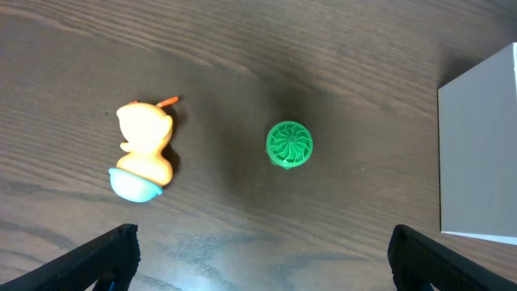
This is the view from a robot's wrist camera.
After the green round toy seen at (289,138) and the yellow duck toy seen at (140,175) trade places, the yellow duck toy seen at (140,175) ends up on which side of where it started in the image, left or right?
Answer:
right
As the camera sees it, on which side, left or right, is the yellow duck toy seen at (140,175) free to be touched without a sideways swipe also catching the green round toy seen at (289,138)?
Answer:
left
